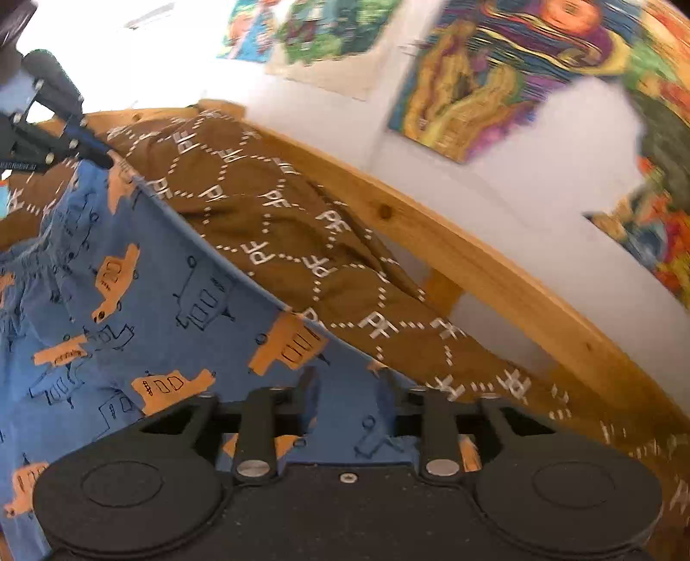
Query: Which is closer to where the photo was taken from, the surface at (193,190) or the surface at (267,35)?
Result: It's the surface at (193,190).
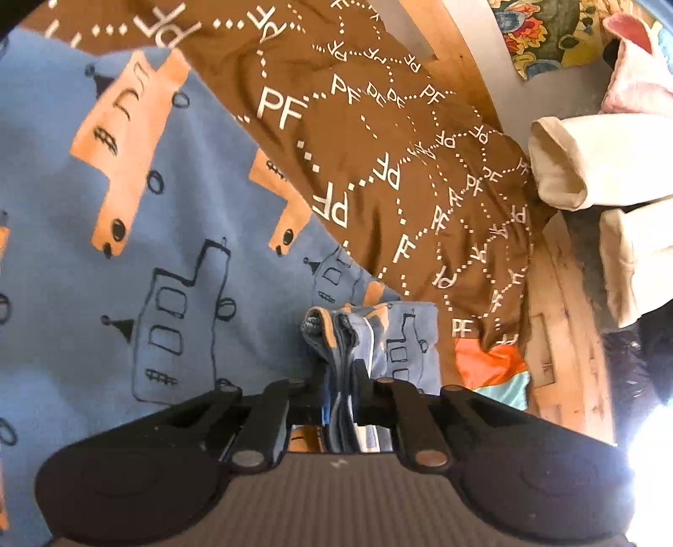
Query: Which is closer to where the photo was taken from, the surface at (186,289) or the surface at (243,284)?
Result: It's the surface at (186,289).
